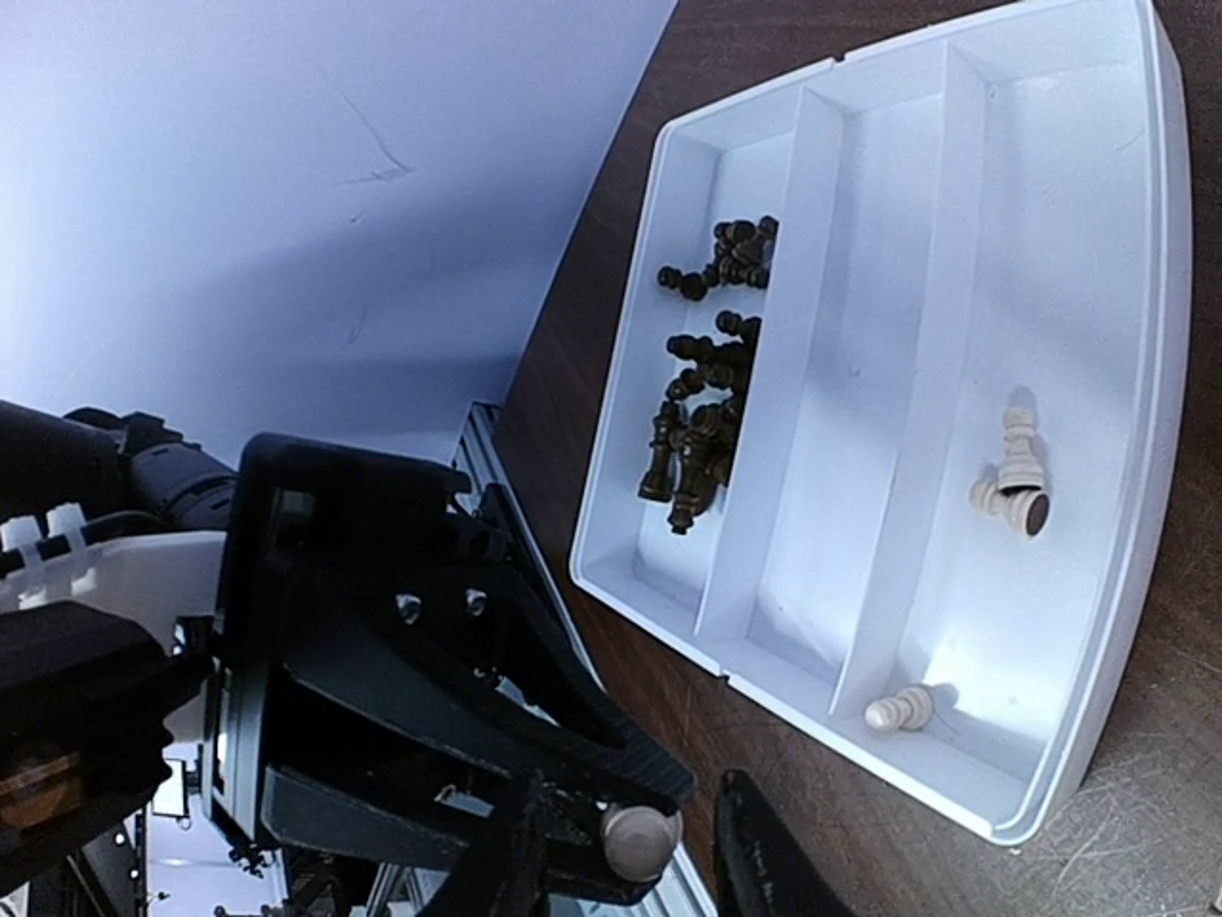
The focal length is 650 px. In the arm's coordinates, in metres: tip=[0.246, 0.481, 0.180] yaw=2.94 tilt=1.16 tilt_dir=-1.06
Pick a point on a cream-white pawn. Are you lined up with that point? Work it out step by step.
Cream-white pawn: at (642, 839)
Going straight down, the gripper lands at: (670, 795)
Error right in the image ≈ -0.003 m
Error up in the image ≈ -0.008 m
Image right, in the arm's axes = (cos(yaw), sin(yaw)) = (cos(2.94), sin(2.94)) = (-0.980, 0.200)
Image up, in the arm's axes = (-sin(yaw), cos(yaw)) = (-0.200, -0.980)
Move = error right × image right + error up × image up = -0.003 × (-0.980, 0.200) + (-0.008) × (-0.200, -0.980) = (0.005, 0.007) m
New position = tip + move = (0.246, 0.481) + (0.005, 0.007) = (0.251, 0.488) m
Length of the move = √(0.005² + 0.007²) = 0.009 m
Lined up (within 0.02 m)? 0.009 < 0.02, so yes
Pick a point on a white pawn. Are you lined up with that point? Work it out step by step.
White pawn: at (905, 711)
Going straight down, the gripper lands at: (670, 795)
Error right in the image ≈ -0.041 m (measured in the arm's xy plane; from this camera angle, the point appears right of the landing spot)
Error up in the image ≈ 0.003 m
Image right, in the arm's axes = (cos(yaw), sin(yaw)) = (cos(2.94), sin(2.94)) = (-0.980, 0.200)
Image up, in the arm's axes = (-sin(yaw), cos(yaw)) = (-0.200, -0.980)
Move = error right × image right + error up × image up = -0.041 × (-0.980, 0.200) + 0.003 × (-0.200, -0.980) = (0.040, -0.011) m
New position = tip + move = (0.246, 0.481) + (0.040, -0.011) = (0.286, 0.470) m
Length of the move = √(0.040² + (-0.011)²) = 0.041 m
Lined up (within 0.02 m)? 0.041 ≥ 0.02, so no
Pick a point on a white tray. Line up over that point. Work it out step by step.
White tray: at (974, 182)
Going straight down, the gripper lands at: (670, 795)
Error right in the image ≈ 0.028 m
Error up in the image ≈ 0.188 m
Image right, in the arm's axes = (cos(yaw), sin(yaw)) = (cos(2.94), sin(2.94)) = (-0.980, 0.200)
Image up, in the arm's axes = (-sin(yaw), cos(yaw)) = (-0.200, -0.980)
Move = error right × image right + error up × image up = 0.028 × (-0.980, 0.200) + 0.188 × (-0.200, -0.980) = (-0.065, -0.179) m
New position = tip + move = (0.246, 0.481) + (-0.065, -0.179) = (0.181, 0.302) m
Length of the move = √((-0.065)² + (-0.179)²) = 0.190 m
Lined up to begin with (within 0.02 m)? 0.190 ≥ 0.02, so no
